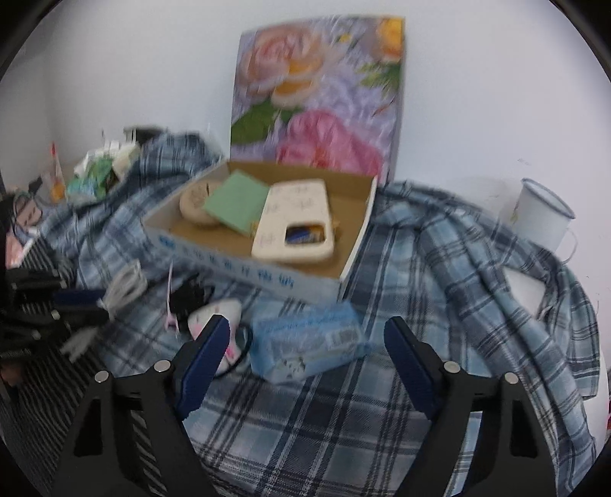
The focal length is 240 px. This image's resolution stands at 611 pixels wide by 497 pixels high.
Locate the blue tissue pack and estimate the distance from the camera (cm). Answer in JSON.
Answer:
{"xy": [306, 340], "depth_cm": 13.7}

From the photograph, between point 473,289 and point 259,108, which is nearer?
point 473,289

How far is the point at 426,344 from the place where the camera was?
82 mm

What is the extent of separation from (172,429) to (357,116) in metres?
0.362

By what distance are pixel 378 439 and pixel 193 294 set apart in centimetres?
16.6

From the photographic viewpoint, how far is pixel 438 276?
0.198 metres

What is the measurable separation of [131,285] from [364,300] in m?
0.208

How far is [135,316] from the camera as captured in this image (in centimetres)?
17.5

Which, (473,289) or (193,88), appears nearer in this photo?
(473,289)

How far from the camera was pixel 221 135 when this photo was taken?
1.524 ft

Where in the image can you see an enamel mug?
[538,218]

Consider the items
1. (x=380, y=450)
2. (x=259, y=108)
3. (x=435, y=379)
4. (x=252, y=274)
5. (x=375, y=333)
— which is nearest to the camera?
(x=435, y=379)

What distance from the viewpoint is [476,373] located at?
128mm

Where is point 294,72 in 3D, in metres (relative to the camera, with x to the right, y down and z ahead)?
(-0.017, -0.290, 0.290)

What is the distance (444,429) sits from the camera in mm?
41

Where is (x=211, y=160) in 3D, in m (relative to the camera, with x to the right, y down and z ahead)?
(-0.189, -0.192, 0.420)

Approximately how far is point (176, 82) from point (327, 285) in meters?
0.614

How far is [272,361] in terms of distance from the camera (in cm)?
12.9

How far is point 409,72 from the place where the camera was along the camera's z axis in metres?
0.253
